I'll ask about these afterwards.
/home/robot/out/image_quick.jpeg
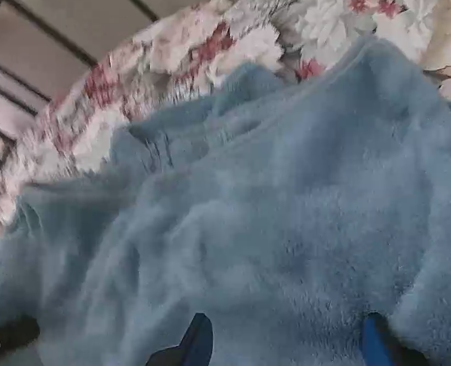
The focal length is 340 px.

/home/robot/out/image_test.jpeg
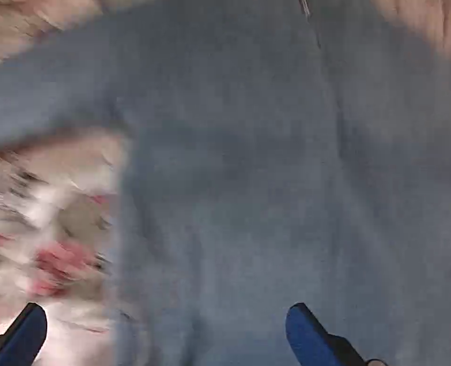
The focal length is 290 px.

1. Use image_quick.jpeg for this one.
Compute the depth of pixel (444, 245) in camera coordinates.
That's 9.5 centimeters.
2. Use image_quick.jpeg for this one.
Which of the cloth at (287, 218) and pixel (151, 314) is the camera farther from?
Pixel (151, 314) is further.
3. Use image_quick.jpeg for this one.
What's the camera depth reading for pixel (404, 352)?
Close to 7.9 centimeters.
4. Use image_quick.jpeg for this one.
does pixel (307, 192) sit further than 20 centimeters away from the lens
No
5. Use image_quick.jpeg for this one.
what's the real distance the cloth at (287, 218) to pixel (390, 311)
It's about 6.1 centimeters.
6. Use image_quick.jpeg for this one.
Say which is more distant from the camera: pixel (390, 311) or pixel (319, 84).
Pixel (319, 84) is deeper.
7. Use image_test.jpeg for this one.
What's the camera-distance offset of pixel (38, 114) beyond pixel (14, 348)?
Something like 13.4 centimeters.
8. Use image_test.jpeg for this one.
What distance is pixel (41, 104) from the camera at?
It's about 19.8 centimeters away.
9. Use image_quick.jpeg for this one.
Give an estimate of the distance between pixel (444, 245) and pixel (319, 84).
Just about 9.9 centimeters.
